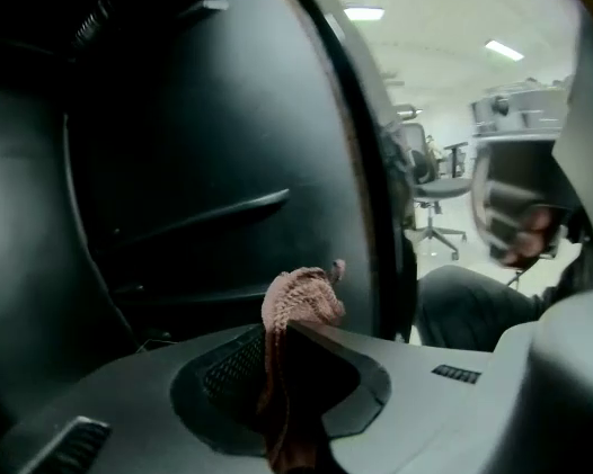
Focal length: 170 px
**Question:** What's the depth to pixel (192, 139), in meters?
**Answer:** 0.110 meters.

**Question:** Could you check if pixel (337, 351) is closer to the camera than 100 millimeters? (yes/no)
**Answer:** Yes.

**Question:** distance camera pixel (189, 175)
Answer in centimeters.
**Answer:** 11.4 centimeters.

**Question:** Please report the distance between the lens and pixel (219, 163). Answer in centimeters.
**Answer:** 11.4 centimeters.

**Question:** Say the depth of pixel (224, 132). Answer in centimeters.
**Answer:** 11.1 centimeters.

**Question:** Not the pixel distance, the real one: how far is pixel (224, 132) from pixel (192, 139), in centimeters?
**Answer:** 2.9 centimeters.

